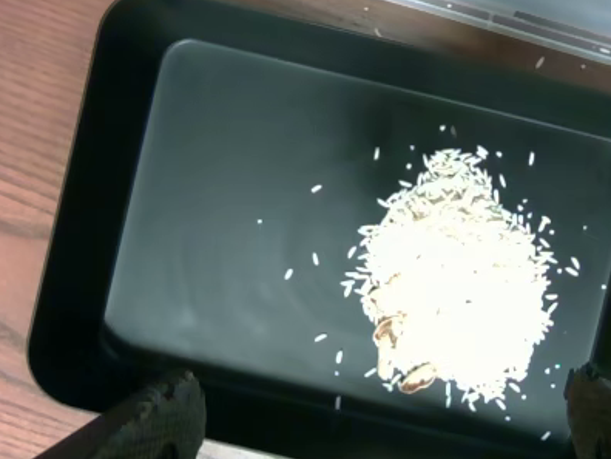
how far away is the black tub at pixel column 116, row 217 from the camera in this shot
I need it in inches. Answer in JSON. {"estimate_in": 10.4}
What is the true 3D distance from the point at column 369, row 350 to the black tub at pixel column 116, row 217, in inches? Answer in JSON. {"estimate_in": 5.6}
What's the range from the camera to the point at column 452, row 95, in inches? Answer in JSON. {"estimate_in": 9.4}
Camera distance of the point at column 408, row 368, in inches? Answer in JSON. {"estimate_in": 9.9}
